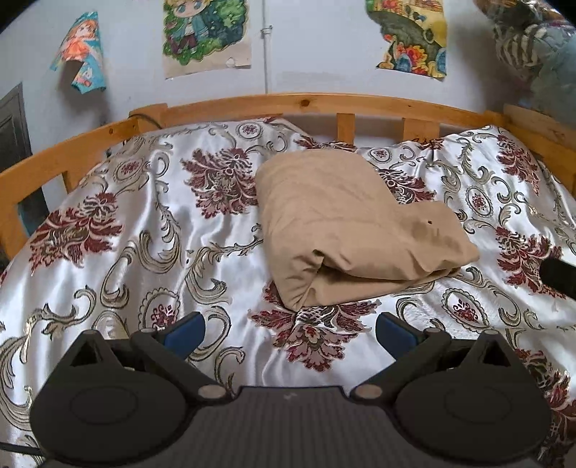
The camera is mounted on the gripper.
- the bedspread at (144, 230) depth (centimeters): 28.2
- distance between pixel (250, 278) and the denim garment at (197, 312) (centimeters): denim garment not found
